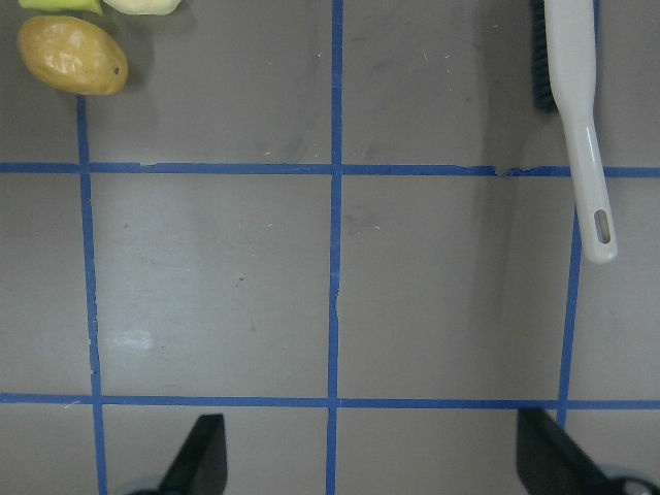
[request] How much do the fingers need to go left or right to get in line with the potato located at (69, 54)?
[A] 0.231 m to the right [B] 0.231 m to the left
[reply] [B] 0.231 m to the left
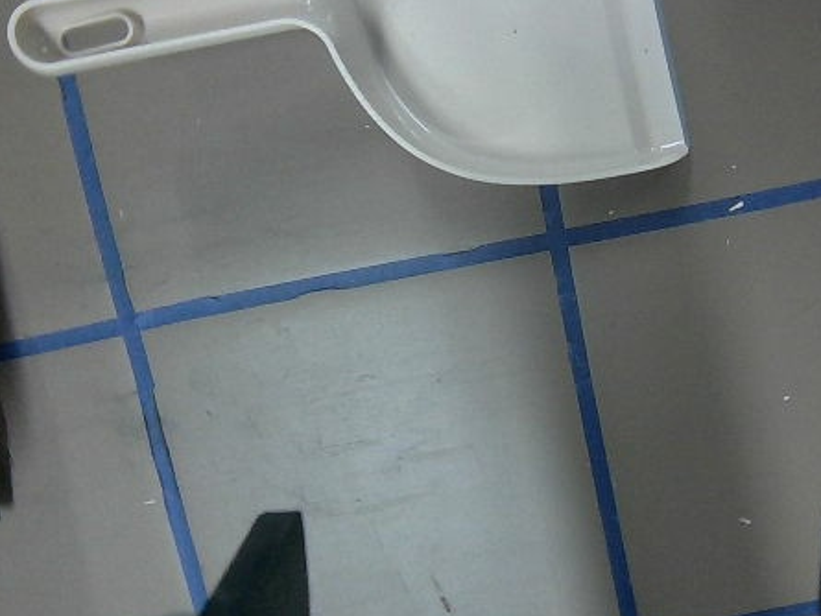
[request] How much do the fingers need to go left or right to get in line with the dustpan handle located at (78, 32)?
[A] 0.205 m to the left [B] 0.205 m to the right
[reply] [A] 0.205 m to the left
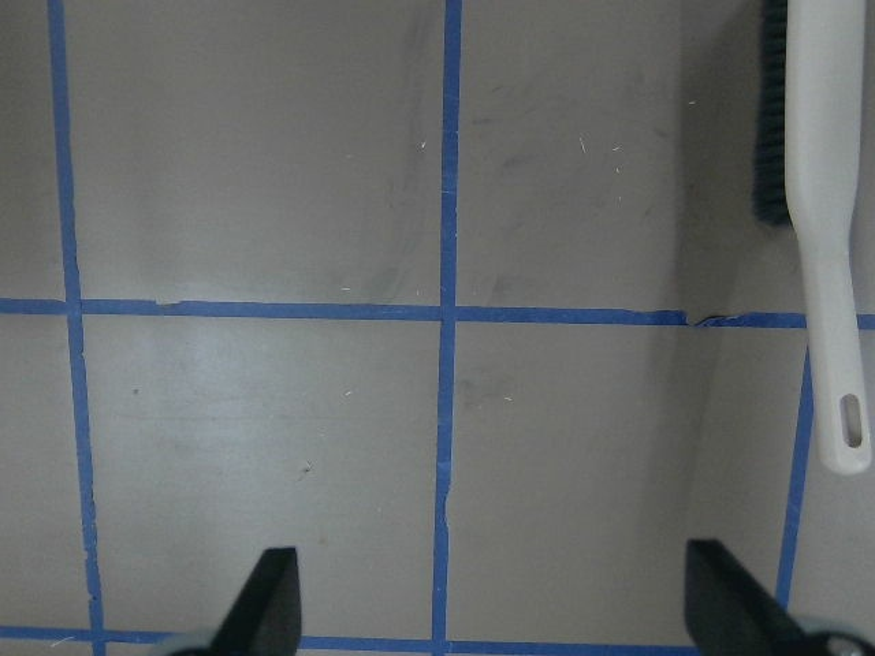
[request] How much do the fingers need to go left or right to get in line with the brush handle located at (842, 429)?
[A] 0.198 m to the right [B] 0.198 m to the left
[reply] [A] 0.198 m to the right
